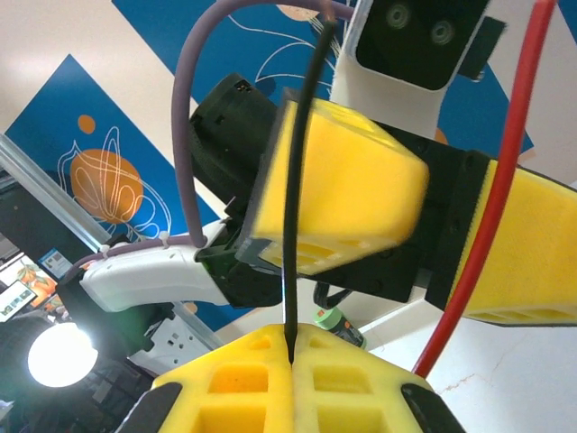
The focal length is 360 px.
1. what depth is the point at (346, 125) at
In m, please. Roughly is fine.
0.08 m.
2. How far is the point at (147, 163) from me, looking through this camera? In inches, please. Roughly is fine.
27 in.
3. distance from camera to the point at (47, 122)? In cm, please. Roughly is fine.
68 cm.
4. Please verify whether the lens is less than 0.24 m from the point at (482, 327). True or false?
False.
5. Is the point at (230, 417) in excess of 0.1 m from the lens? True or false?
False.
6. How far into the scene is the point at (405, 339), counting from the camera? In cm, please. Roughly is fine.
62 cm.
